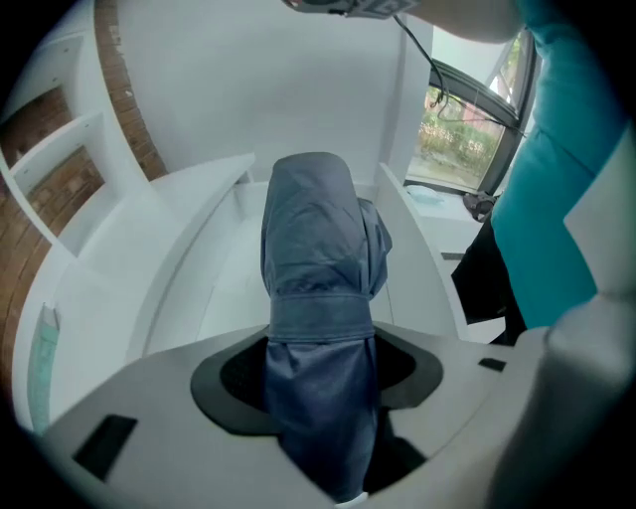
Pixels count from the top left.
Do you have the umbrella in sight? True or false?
True
